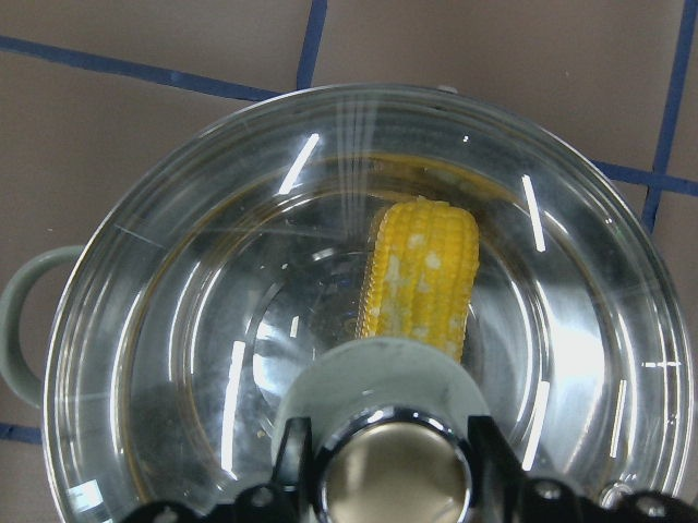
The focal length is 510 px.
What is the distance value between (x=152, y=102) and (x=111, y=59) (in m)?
0.04

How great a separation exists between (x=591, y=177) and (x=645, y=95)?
0.616 ft

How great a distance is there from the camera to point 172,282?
0.694 ft

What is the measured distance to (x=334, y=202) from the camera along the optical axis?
238mm

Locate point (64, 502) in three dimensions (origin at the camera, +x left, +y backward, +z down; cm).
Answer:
(10.3, -18.1, 8.7)

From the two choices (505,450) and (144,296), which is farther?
(144,296)

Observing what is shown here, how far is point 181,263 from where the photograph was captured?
0.21 m

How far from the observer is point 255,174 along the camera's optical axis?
207 millimetres

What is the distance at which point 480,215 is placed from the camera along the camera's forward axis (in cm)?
23.3

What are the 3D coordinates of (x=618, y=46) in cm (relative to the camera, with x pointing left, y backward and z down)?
(-17.4, -32.9, -14.1)

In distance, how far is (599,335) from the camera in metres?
0.22

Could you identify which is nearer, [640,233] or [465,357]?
[640,233]

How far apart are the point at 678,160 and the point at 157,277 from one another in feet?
1.08

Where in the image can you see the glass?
(424,272)

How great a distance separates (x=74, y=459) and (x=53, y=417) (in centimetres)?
1.8

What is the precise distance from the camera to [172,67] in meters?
0.32

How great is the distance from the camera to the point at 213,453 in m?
0.24

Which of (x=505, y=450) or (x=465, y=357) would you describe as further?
(x=465, y=357)
